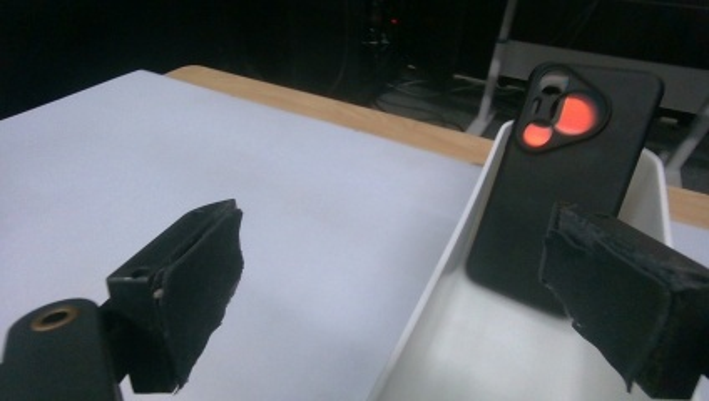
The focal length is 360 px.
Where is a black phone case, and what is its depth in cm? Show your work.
Position in the image: (574, 169)
Edges: (519, 299), (601, 69)
Apparent size = √((601 − 519)² + (299 − 69)²) = 244 px
Actual size ≈ 16.0 cm
Distance from the camera = focal length × actual size ÷ apparent size = 360 × 16.0 ÷ 244 = 23.6 cm
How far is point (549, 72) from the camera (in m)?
0.25
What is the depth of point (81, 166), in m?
0.38
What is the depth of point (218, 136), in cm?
42.8
